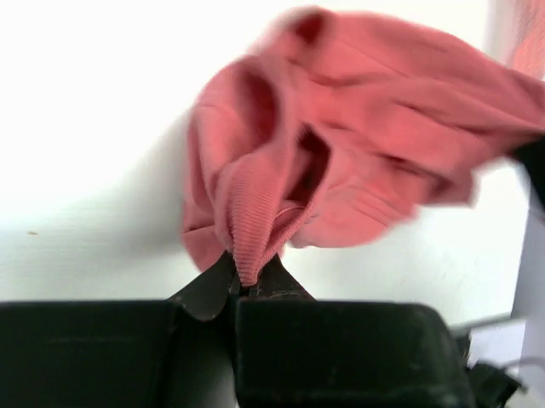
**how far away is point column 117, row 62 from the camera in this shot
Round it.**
about 34 centimetres

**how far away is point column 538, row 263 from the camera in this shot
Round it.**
about 69 centimetres

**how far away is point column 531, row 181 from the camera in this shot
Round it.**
about 28 centimetres

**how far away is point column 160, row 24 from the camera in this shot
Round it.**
about 35 centimetres

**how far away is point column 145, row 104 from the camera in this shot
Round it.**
about 36 centimetres

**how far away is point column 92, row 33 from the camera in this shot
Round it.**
about 33 centimetres

